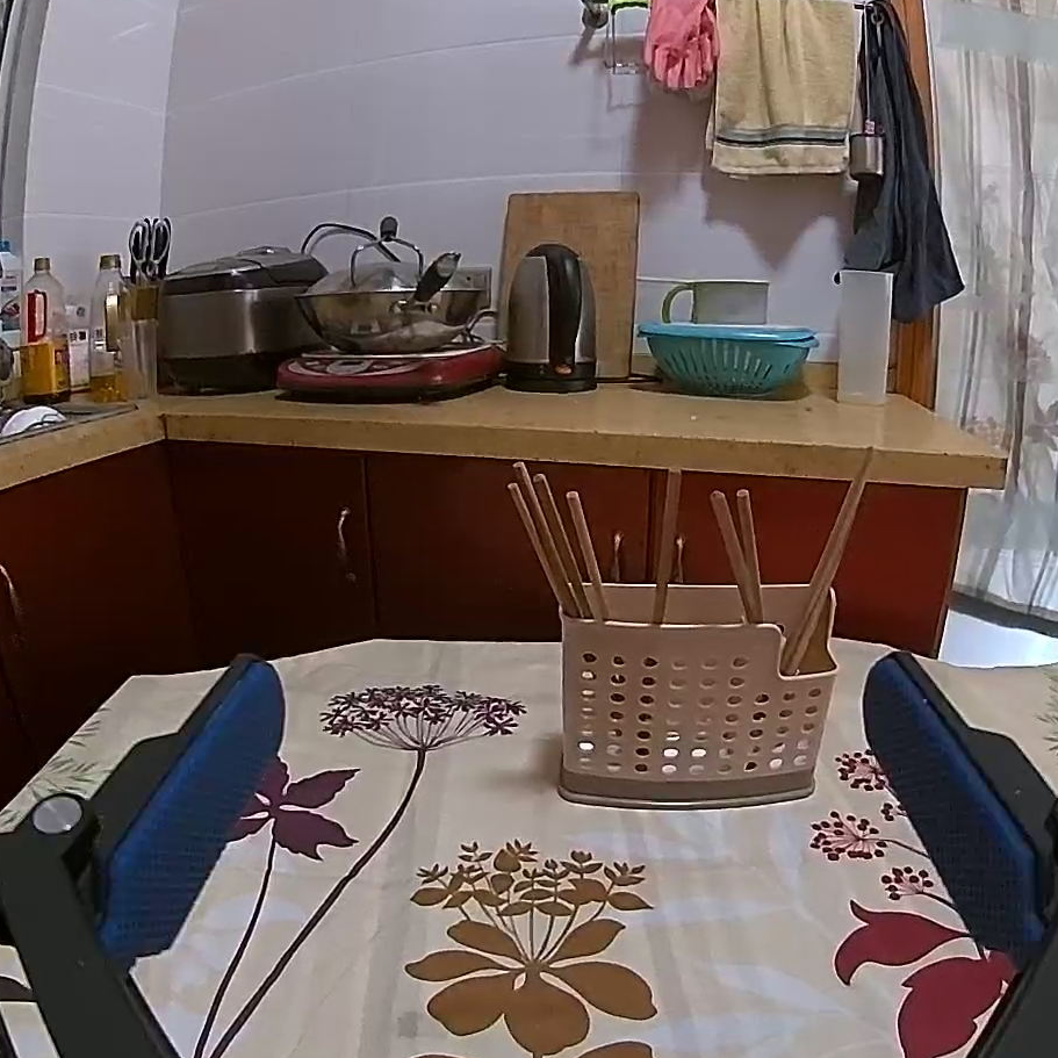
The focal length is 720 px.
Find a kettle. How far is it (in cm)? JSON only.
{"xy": [548, 303], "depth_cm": 106.3}
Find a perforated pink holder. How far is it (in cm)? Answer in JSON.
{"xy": [683, 712], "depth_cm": 43.3}
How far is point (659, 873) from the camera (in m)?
0.386
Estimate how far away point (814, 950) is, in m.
0.313
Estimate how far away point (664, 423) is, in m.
0.853
